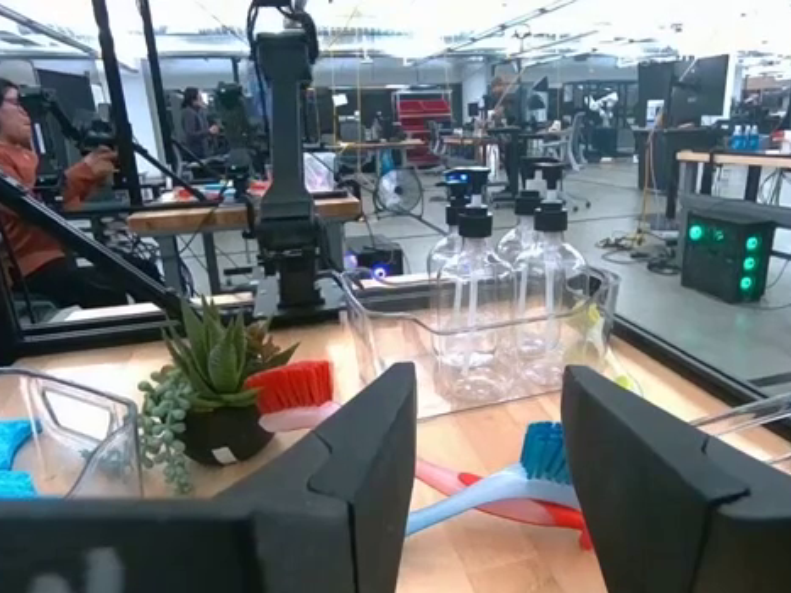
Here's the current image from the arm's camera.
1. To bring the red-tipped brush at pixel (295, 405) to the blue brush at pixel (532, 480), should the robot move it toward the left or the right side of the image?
Right
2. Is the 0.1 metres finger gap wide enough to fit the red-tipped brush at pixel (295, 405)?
Yes
